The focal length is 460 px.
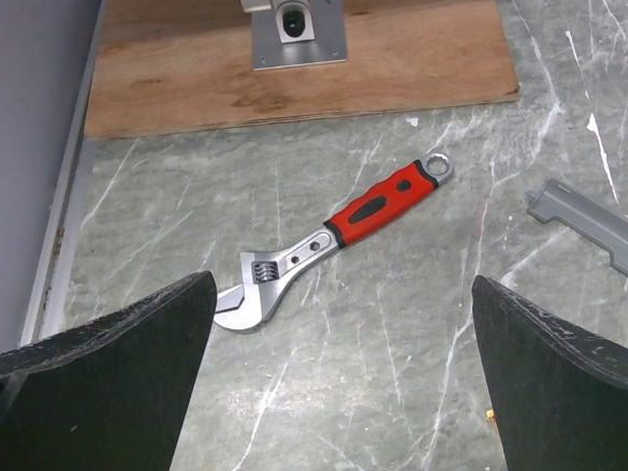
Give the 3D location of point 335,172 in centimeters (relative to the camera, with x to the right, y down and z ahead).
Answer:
(2.2, -6.1, 44.7)

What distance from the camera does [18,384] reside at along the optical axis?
0.229 ft

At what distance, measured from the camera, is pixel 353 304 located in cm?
39.7

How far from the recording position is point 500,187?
418mm

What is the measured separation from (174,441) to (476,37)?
1.586 feet

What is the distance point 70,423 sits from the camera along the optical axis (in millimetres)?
81

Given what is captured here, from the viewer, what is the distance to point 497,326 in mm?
117

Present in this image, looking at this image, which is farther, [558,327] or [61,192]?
[61,192]

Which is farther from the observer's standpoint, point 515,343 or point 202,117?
point 202,117

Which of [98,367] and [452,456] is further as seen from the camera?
[452,456]

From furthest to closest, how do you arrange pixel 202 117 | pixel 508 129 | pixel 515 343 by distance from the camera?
1. pixel 202 117
2. pixel 508 129
3. pixel 515 343

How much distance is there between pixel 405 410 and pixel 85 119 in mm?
420

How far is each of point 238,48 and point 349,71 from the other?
0.12 m

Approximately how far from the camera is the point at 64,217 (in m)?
0.49

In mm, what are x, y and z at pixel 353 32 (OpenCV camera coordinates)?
(43, -218, 492)

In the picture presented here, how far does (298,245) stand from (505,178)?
203mm

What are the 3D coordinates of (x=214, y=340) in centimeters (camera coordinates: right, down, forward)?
(-8.3, 8.9, 40.2)

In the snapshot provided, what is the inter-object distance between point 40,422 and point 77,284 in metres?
0.40

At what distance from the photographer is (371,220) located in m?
0.41

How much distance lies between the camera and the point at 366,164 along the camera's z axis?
445mm

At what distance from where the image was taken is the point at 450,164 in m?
0.43

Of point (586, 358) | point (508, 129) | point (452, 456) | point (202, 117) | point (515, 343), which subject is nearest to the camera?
point (586, 358)

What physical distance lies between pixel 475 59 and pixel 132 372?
0.47 metres
